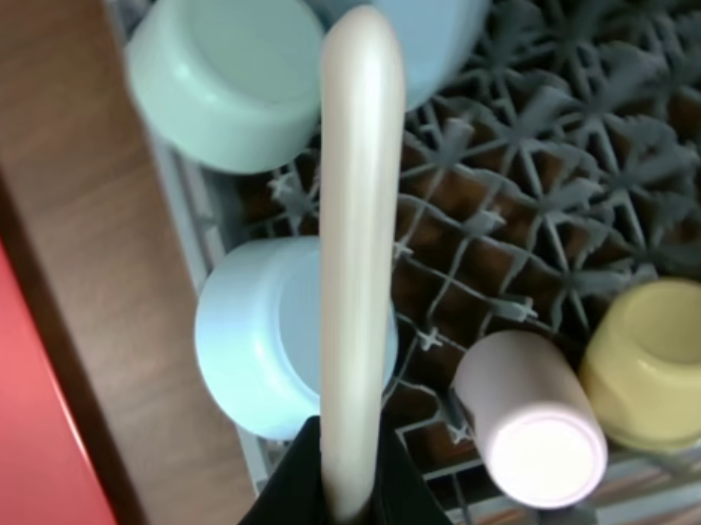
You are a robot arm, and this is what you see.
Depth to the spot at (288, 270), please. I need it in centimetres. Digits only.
24.3
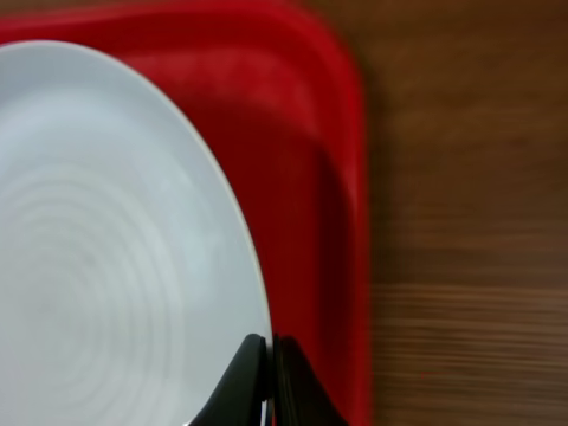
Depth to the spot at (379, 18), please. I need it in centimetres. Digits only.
14.7
